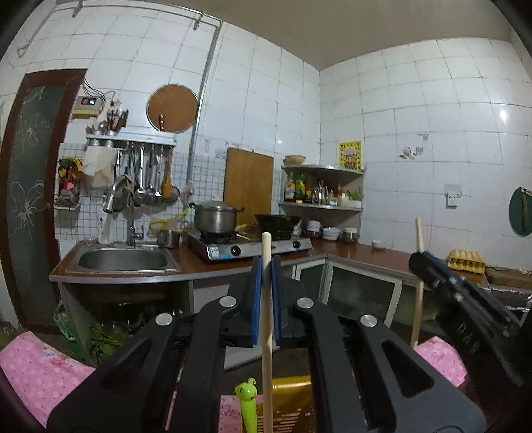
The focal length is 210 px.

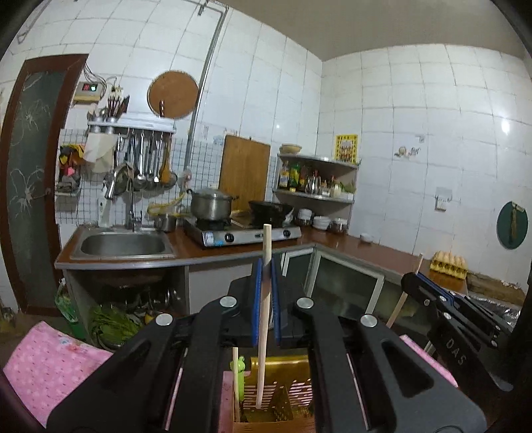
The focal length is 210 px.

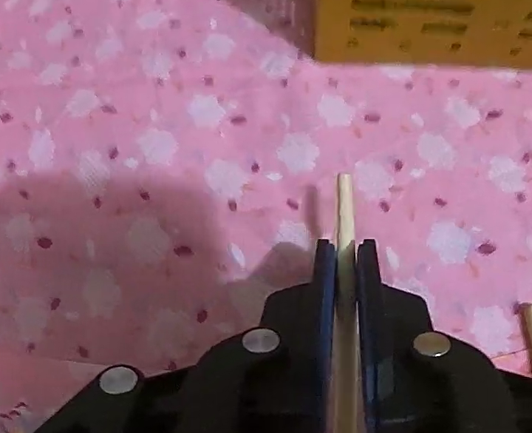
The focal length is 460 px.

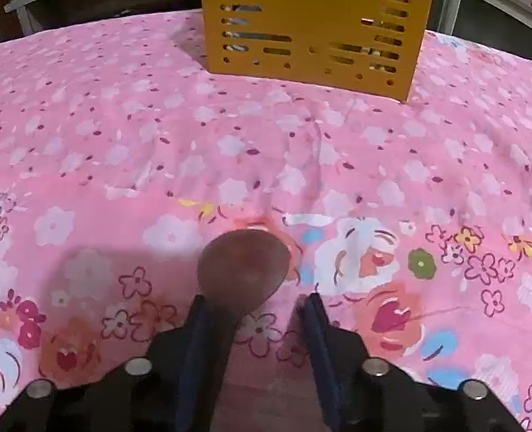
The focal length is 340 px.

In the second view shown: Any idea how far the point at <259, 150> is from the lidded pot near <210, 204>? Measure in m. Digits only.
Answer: 0.76
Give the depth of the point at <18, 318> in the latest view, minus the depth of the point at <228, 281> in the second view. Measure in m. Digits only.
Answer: -0.96
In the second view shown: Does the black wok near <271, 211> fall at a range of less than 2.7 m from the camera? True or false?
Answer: true
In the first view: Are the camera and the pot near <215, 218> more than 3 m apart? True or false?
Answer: false
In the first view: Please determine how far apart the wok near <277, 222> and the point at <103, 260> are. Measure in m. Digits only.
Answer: 1.01
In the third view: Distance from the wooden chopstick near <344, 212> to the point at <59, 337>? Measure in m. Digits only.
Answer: 0.10
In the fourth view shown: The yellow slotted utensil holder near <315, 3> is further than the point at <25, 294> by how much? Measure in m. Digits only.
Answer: 0.06
